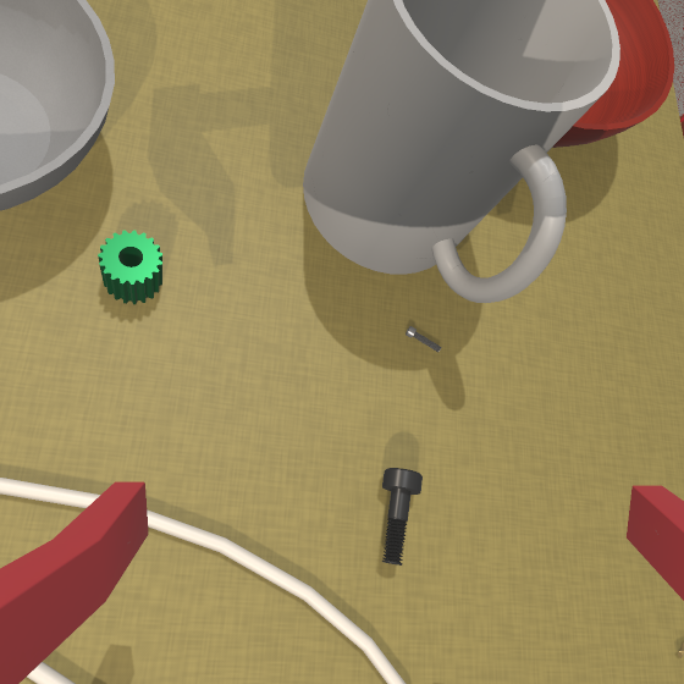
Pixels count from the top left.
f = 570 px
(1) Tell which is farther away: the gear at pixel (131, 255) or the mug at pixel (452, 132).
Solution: gear
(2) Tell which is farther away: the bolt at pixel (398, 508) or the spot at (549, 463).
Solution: spot at (549, 463)
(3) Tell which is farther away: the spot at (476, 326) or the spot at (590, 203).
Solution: spot at (590, 203)
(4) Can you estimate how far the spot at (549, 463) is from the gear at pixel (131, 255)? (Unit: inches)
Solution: 7.7
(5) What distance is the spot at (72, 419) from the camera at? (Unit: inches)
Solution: 8.1
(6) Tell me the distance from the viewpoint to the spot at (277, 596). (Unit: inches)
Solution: 8.1
